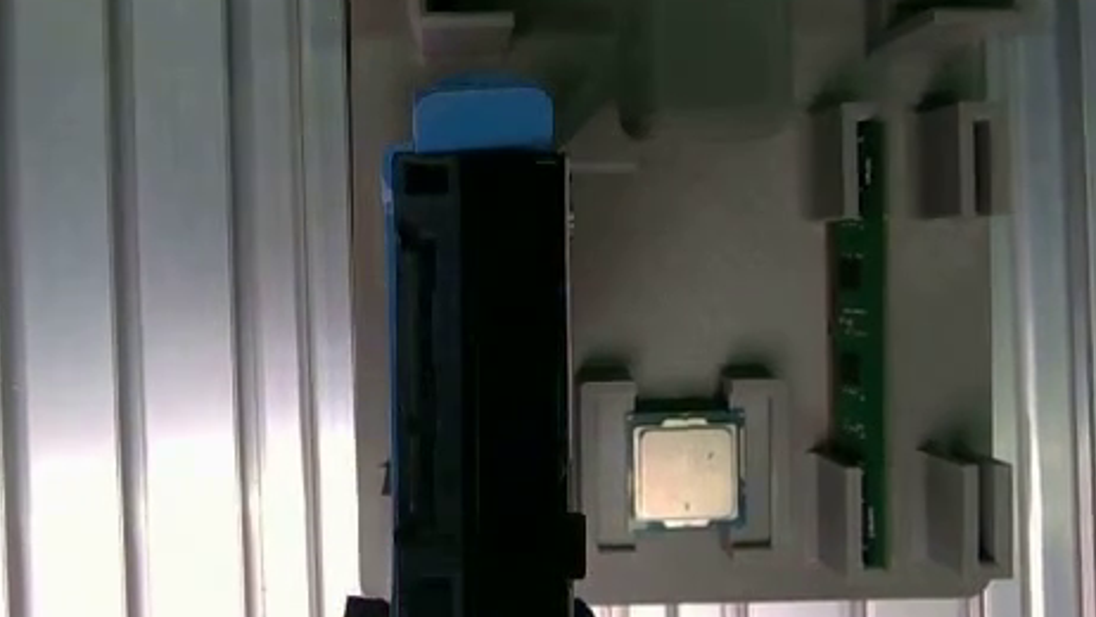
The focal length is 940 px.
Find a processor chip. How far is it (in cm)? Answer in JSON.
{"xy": [689, 475], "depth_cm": 29.1}
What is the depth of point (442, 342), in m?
0.125
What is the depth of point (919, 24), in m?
0.275
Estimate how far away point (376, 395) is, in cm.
30.6
